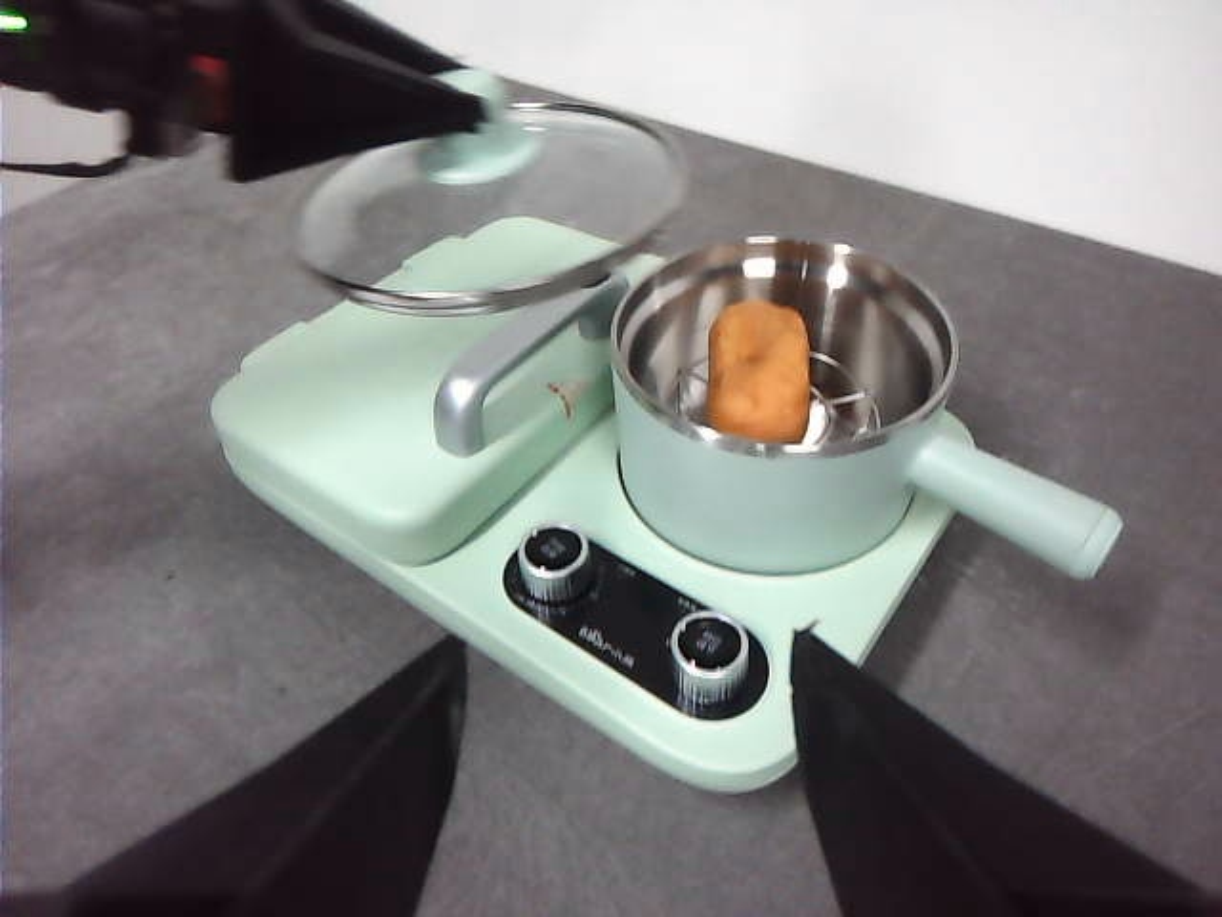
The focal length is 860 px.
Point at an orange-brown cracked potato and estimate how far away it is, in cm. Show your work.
Pixel: (757, 339)
Opposite edges: (711, 371), (808, 371)
Apparent size = 808 - 711 = 97 px
True size: about 4.4 cm
Distance from the camera = focal length * true size / apparent size = 860 * 4.4 / 97 = 39.0 cm
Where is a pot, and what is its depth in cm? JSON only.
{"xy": [757, 507], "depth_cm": 37.2}
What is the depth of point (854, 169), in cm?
78.6
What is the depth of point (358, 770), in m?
0.084
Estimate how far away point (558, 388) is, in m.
0.452
